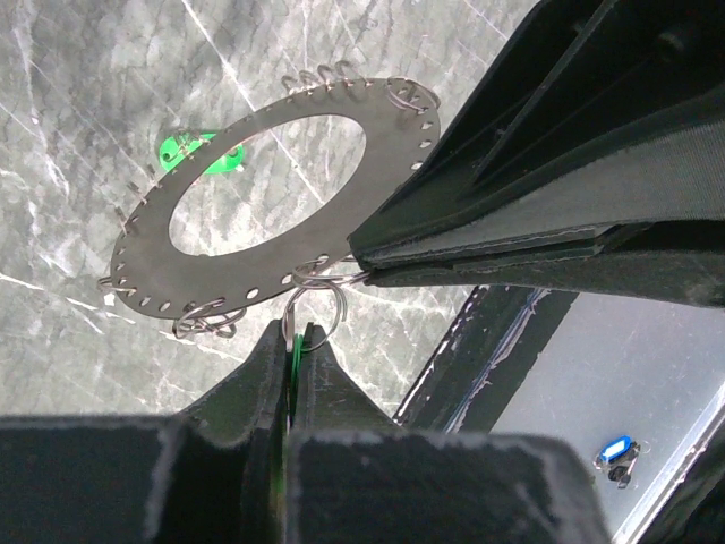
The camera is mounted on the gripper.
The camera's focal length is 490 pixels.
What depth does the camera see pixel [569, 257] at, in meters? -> 0.10 m
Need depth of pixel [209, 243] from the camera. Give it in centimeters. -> 30 cm
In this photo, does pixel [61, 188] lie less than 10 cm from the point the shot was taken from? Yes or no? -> no
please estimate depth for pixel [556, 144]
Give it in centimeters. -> 10 cm
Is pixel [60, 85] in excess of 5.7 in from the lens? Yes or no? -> yes
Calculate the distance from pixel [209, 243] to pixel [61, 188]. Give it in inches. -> 3 in
